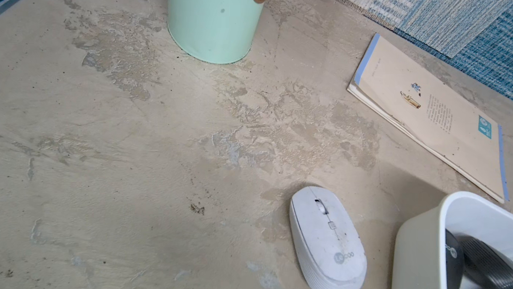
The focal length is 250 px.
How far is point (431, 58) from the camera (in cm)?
45.3
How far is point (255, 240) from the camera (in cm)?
22.3
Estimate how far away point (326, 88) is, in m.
0.333
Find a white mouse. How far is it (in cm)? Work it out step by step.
Location: (327, 241)
Endpoints: (296, 254), (356, 233)
Size in the image = √((356 − 296)² + (254 − 233)²) = 64 px
Actual size ≈ 5.7 cm
Distance from the camera = focal length × actual size ÷ size in the image = 250 × 5.7 ÷ 64 = 22.3 cm
